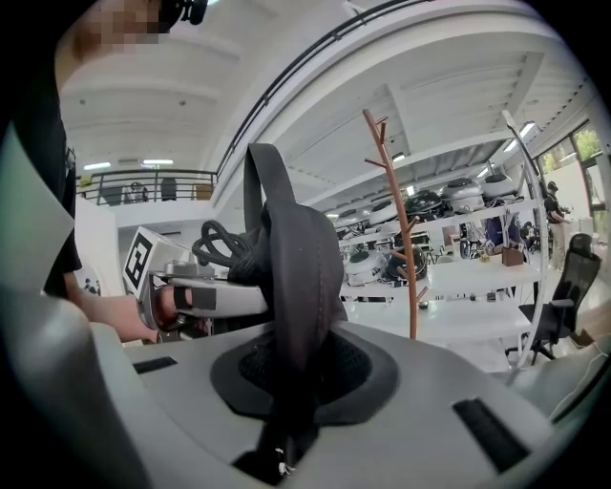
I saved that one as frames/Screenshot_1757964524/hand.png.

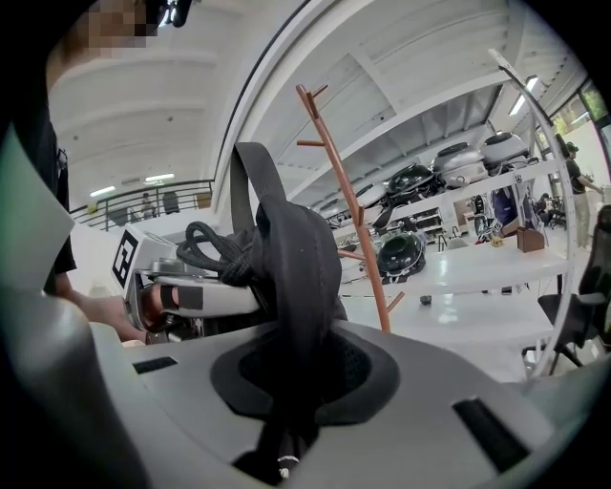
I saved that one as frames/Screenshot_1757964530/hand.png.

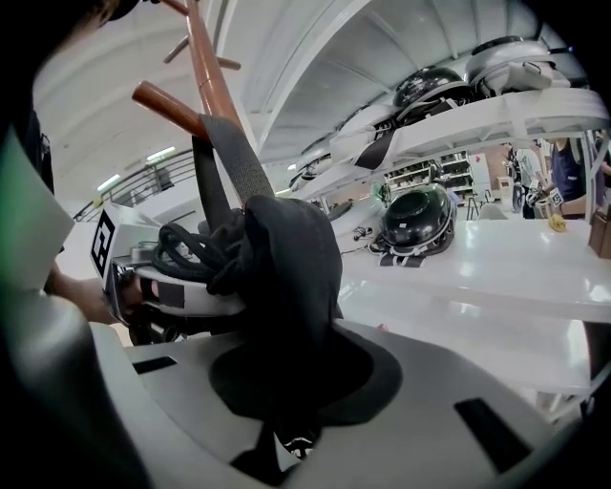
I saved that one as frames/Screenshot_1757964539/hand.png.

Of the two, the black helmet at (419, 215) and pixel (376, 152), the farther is the black helmet at (419, 215).
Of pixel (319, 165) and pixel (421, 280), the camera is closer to pixel (421, 280).
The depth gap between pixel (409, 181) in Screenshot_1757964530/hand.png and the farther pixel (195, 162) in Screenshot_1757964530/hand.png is 232.3 centimetres.
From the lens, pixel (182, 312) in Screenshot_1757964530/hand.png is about 8.7 centimetres away.
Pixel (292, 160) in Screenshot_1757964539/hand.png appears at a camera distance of 139.3 centimetres.
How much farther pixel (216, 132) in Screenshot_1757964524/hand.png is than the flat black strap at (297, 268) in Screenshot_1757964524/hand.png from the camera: 237.3 centimetres.
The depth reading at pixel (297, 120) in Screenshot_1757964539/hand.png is 69.9 centimetres.
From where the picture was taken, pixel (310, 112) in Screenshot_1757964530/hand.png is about 40.5 centimetres away.
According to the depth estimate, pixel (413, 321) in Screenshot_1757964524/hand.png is 56.4 centimetres from the camera.
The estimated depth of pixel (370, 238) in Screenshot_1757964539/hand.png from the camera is 77.3 centimetres.
